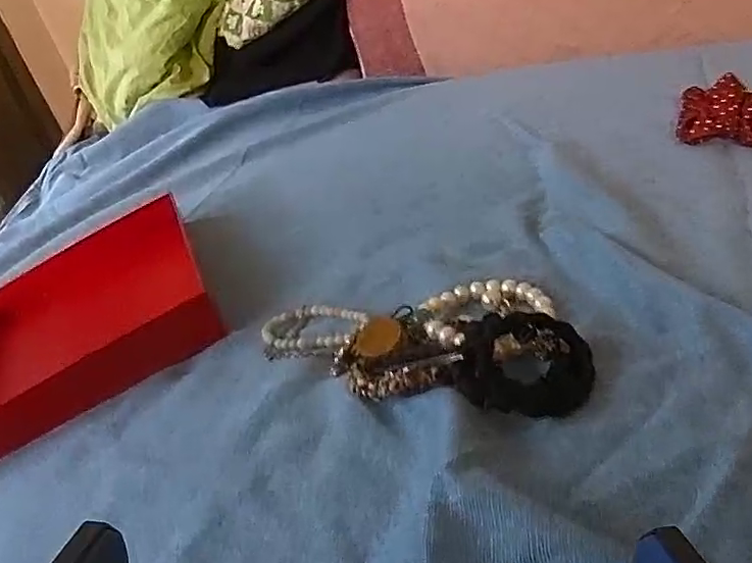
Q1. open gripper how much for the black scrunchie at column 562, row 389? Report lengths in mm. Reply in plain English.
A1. Roughly 61 mm.

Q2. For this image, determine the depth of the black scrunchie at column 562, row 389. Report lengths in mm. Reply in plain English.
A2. Depth: 263 mm.

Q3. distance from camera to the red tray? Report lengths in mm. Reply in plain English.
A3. Close to 490 mm.

